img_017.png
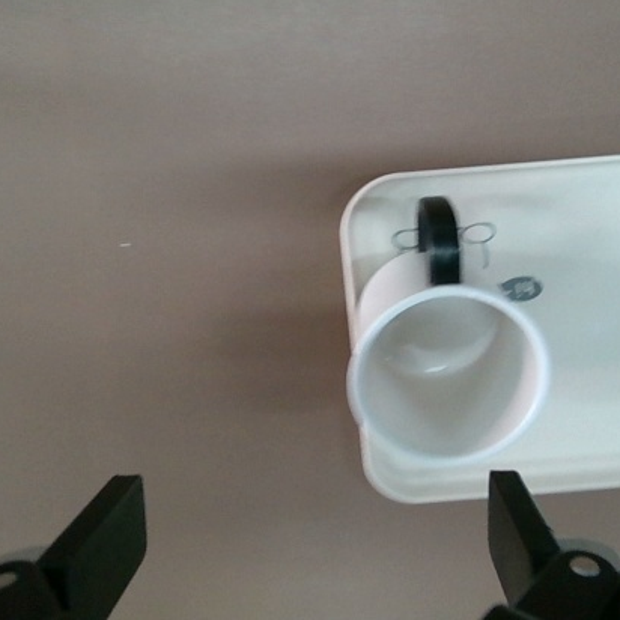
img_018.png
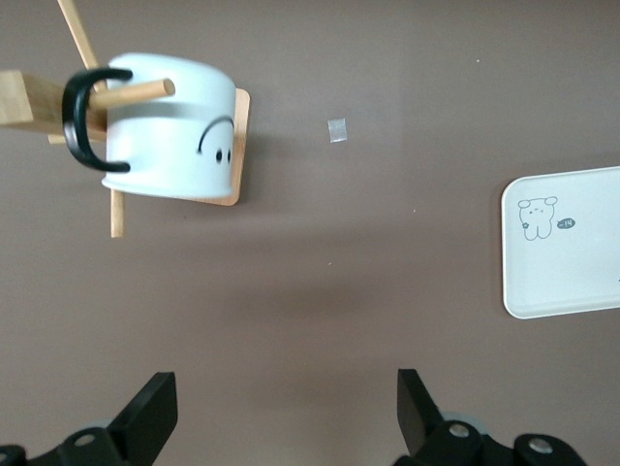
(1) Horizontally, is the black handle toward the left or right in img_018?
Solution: left
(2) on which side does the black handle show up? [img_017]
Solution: right
